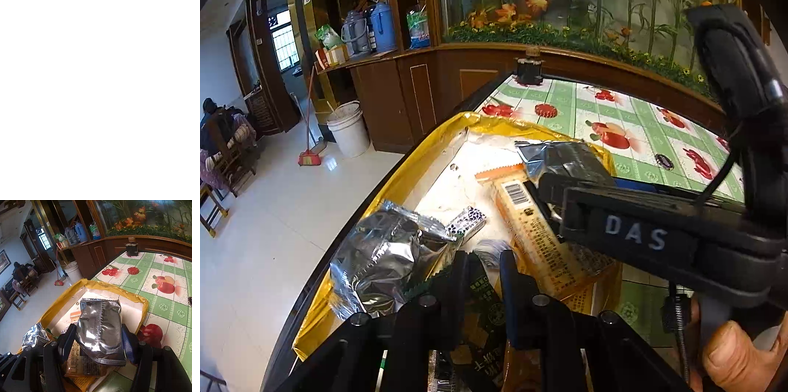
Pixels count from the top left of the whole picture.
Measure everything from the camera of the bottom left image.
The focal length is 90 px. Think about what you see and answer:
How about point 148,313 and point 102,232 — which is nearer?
point 148,313

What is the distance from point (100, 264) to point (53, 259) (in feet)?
9.07

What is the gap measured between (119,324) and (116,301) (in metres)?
0.04

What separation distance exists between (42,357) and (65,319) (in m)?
0.17

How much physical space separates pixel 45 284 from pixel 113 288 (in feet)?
9.17

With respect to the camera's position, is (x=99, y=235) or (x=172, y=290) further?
(x=99, y=235)

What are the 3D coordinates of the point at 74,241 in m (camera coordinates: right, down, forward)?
(-0.354, -0.906, 1.306)

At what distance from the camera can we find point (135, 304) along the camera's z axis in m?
0.18

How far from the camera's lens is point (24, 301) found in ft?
7.37

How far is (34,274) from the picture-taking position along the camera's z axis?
2.52 m

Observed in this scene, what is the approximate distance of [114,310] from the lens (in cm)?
12.0

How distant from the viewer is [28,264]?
11.284 ft

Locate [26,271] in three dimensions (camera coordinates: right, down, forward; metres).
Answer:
(-2.173, -0.785, 2.195)

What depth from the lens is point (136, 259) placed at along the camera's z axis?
0.35m

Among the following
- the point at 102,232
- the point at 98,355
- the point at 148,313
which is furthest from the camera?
the point at 102,232

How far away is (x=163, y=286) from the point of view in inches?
8.03

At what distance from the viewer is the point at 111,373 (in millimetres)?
110
